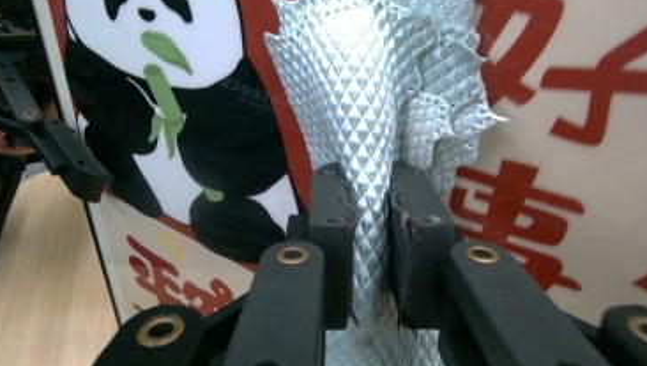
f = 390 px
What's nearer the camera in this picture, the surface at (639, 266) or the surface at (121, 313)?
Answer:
The surface at (639, 266)
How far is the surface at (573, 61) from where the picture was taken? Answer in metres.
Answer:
0.080 m
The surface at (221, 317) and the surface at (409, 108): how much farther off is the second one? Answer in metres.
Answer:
0.022 m
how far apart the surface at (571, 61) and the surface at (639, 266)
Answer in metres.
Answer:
0.052 m
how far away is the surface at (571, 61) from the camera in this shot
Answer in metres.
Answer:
0.080 m
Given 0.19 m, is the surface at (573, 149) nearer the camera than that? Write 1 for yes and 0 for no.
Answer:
1
